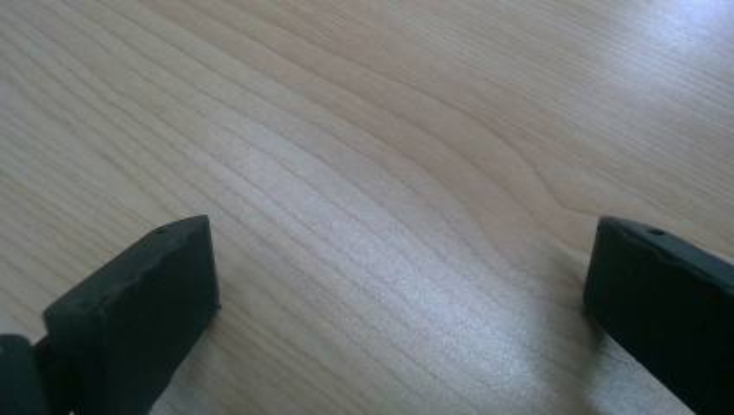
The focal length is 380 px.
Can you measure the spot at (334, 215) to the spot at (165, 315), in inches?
2.1 in
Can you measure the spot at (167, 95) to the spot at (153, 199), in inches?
1.6 in
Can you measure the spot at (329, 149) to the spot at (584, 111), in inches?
3.3 in
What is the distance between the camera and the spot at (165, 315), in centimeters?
6.5 cm
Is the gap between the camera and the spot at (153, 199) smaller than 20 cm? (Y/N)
Y
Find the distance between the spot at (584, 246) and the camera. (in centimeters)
10.3 cm
